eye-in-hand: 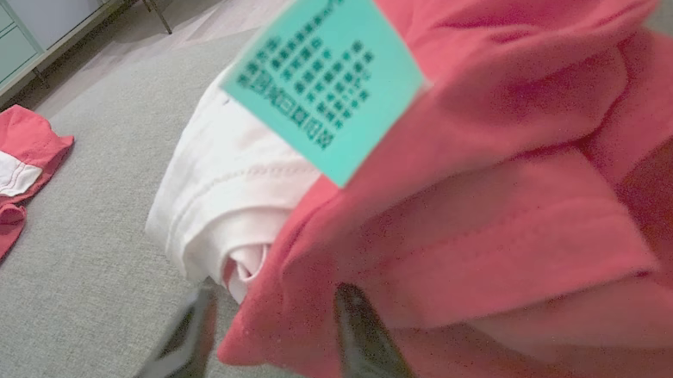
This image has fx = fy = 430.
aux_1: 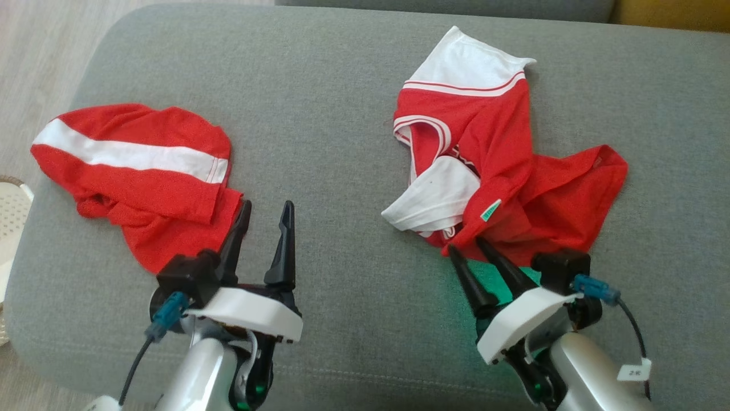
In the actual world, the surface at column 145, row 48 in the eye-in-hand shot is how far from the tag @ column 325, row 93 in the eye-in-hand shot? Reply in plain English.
It's about 2206 mm.
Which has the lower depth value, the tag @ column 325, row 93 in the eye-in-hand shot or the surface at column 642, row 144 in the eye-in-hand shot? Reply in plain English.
The nearer one is the tag @ column 325, row 93 in the eye-in-hand shot.
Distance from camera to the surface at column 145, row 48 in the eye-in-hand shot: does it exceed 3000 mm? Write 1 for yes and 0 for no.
0
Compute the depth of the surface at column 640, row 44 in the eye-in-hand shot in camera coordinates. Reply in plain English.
Roughly 124 mm.
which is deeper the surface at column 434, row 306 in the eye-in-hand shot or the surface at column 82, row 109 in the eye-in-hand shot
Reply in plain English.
The surface at column 82, row 109 in the eye-in-hand shot is the farther one.
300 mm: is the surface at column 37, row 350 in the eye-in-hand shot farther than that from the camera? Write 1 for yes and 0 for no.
0
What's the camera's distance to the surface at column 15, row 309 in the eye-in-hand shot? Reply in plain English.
About 208 mm.
